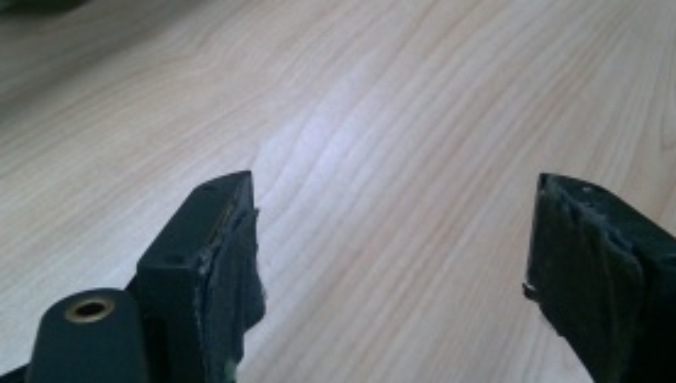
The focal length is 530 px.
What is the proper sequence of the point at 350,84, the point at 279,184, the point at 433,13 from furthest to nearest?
the point at 433,13, the point at 350,84, the point at 279,184

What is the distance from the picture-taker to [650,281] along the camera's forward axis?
7.1cm

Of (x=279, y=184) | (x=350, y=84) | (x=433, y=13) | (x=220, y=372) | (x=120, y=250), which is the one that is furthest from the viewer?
(x=433, y=13)

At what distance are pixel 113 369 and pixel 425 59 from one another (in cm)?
20.2

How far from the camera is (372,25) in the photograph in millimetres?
236

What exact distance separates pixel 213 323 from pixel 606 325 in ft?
0.194

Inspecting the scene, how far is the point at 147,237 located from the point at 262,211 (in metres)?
0.037

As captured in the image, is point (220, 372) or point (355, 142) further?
point (355, 142)

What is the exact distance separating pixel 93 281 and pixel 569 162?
7.38 inches

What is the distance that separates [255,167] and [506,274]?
0.318 ft

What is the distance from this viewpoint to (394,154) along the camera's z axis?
0.203 m

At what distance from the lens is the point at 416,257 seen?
0.182 metres

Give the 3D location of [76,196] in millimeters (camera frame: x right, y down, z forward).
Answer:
(-81, 2, 164)

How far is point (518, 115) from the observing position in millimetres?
230

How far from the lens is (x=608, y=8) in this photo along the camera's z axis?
11.42 inches

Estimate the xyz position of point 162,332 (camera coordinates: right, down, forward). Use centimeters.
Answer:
(-2.4, 2.0, 7.3)

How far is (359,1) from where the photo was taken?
0.243 m

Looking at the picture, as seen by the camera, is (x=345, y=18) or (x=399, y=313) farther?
(x=345, y=18)

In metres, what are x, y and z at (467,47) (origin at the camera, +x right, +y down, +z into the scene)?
(0.059, -0.066, 0.244)

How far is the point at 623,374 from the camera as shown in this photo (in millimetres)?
76

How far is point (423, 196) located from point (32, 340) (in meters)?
0.132

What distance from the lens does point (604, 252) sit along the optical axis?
0.080 metres

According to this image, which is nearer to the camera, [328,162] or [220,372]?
[220,372]
